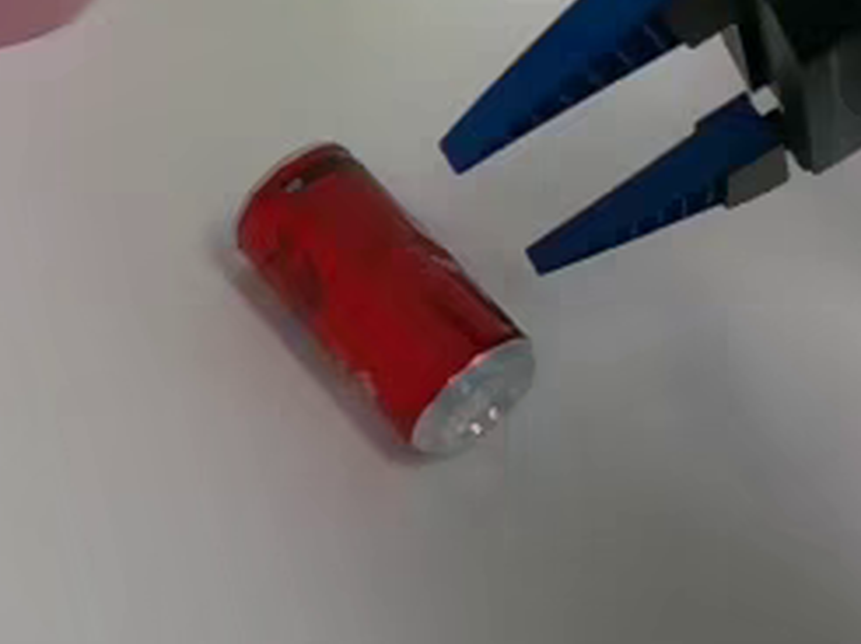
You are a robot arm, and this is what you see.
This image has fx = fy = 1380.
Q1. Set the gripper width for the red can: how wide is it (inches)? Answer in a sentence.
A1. That'd be about 2.0in.

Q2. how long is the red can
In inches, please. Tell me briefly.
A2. Around 4.5in, longest side.

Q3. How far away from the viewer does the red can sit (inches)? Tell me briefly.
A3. 17.7in from the camera.

